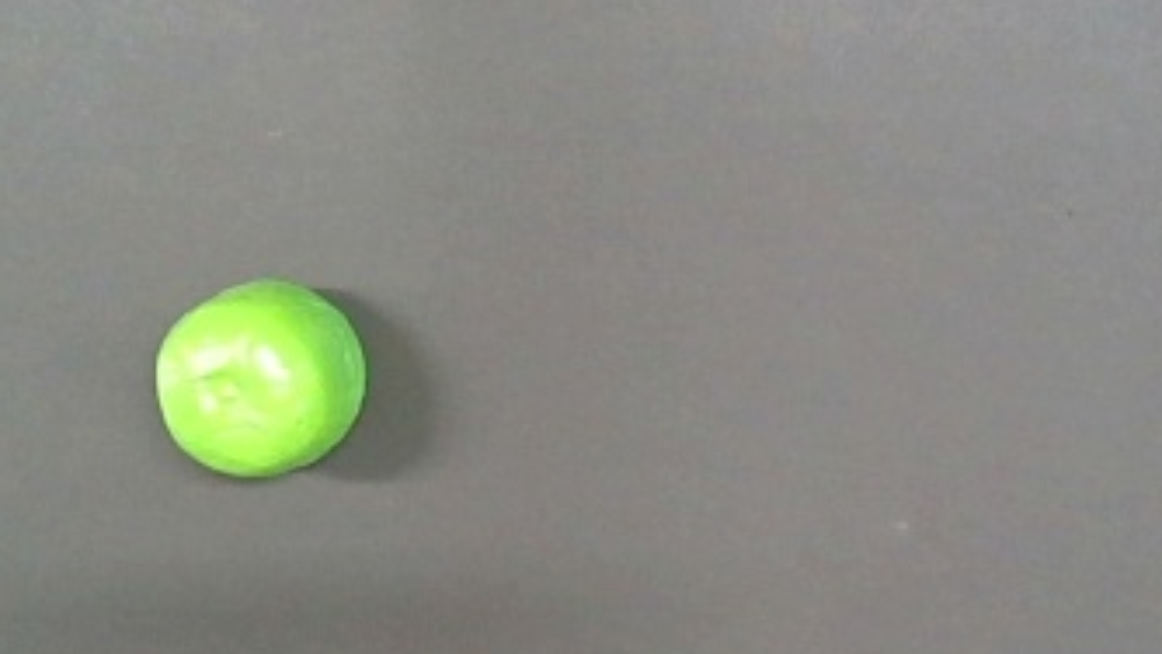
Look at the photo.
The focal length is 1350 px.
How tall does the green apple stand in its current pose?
0.07 meters

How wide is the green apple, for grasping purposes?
0.08 meters

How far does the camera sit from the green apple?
0.50 meters

